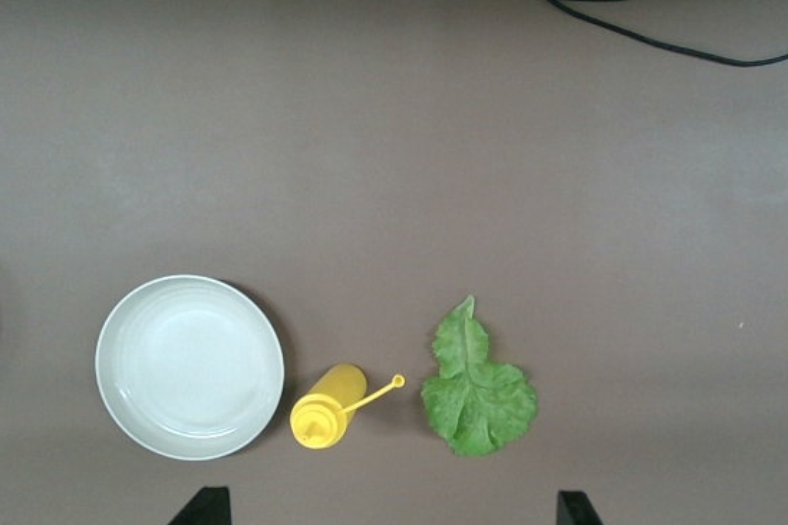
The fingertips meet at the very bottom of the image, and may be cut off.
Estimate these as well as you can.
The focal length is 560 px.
the leaf offset from gripper (L/R):
right by 0.064 meters
end effector approach offset of the leaf:
0.422 meters
